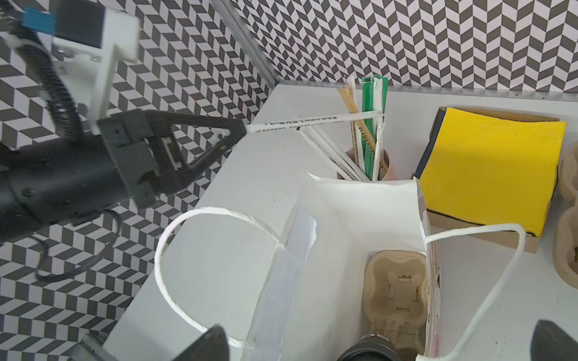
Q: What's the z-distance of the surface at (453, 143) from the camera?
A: About 0.484m.
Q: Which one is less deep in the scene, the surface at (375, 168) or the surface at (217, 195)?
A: That's the surface at (375, 168).
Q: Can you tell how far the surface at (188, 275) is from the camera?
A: Around 0.696m.
